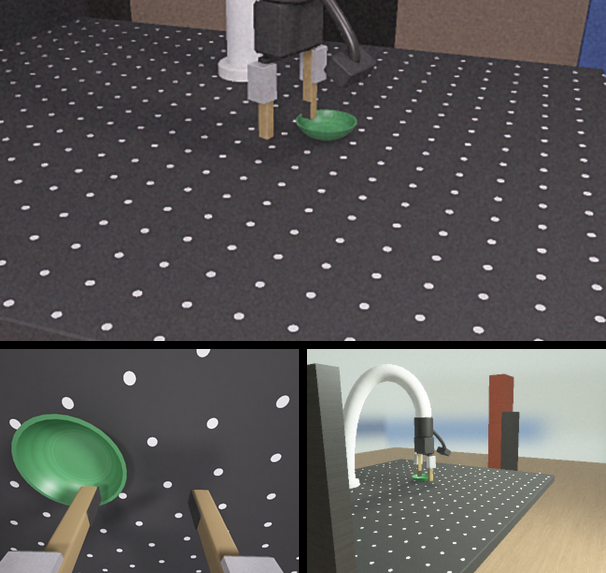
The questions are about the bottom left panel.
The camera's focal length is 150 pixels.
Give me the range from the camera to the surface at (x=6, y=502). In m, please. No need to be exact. Around 0.16 m.
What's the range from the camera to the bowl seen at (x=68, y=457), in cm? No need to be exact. Around 12 cm.
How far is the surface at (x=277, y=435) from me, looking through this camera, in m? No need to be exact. Around 0.12 m.
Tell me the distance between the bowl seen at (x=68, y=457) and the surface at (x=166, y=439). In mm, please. Around 83 mm.
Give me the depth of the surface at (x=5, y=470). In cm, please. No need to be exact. Around 14 cm.
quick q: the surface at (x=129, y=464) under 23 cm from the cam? Yes.
